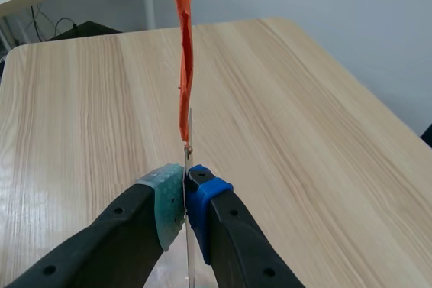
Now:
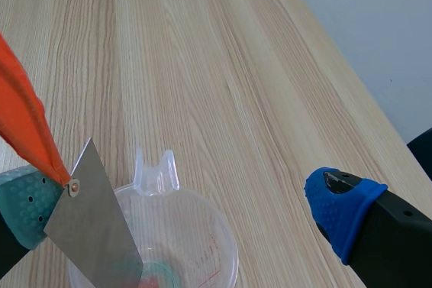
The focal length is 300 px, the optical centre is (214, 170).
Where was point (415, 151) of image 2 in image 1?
[430, 138]
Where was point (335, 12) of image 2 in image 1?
[327, 22]
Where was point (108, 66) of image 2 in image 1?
[129, 127]
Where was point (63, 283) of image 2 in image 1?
out of view
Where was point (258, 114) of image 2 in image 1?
[265, 139]
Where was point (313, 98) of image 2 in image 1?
[315, 112]
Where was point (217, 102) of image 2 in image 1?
[227, 137]
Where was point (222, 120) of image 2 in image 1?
[234, 152]
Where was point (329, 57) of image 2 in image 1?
[325, 69]
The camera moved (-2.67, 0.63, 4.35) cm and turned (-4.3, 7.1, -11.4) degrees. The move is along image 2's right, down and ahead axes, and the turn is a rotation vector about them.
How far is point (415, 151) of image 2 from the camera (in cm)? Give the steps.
In image 1: (430, 138)
Lens distortion: too large to triangulate
Depth by eye ~ 48.2 cm
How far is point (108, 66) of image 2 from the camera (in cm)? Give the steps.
In image 1: (129, 127)
Lens distortion: small
With the camera's turn undone = (129, 127) rotated by (4.3, -7.1, 11.4) degrees = (99, 81)
Parallax in y = 81 - 66 = 15 px
Pixels from centre = 81 - 170 = -89 px
Depth = (focal length * move down - pixels from centre * move ahead) / parallax = (300 * 0.63 - (-89) * 4.35) / 15 = (189 - (-387.15)) / 15 = 576.15 / 15 = 38.4 cm
